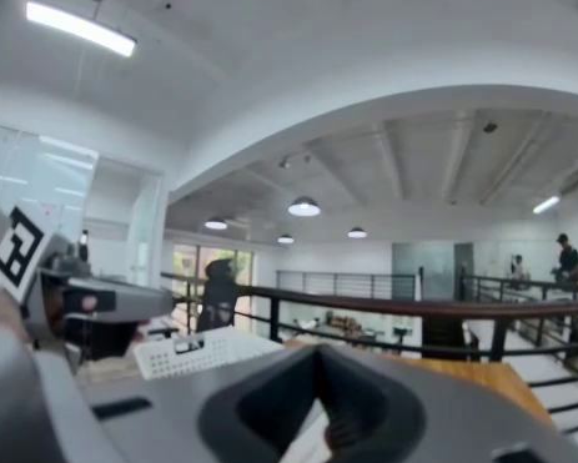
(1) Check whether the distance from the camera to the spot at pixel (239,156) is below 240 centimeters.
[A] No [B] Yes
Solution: [B] Yes
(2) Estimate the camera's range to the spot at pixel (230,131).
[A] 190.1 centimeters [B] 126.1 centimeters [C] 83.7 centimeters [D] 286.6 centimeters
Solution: [A] 190.1 centimeters
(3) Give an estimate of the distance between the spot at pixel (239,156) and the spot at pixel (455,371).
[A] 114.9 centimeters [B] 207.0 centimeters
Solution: [B] 207.0 centimeters
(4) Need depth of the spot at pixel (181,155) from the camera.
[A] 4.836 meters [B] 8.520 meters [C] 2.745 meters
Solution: [C] 2.745 meters
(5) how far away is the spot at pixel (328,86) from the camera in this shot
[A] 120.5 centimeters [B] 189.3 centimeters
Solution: [A] 120.5 centimeters
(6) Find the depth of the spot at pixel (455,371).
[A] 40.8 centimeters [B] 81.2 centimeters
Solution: [A] 40.8 centimeters
